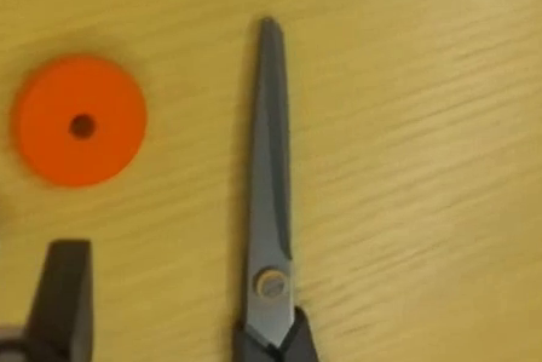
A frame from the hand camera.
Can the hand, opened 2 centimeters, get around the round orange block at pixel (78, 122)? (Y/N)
N
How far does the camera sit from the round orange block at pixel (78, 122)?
I'd say 0.246 meters.
